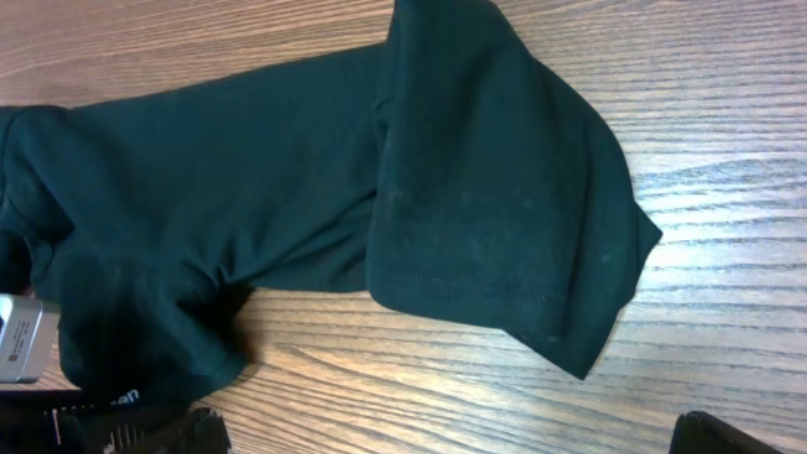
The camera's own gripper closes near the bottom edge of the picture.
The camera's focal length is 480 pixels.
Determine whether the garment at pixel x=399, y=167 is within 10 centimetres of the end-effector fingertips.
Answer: No
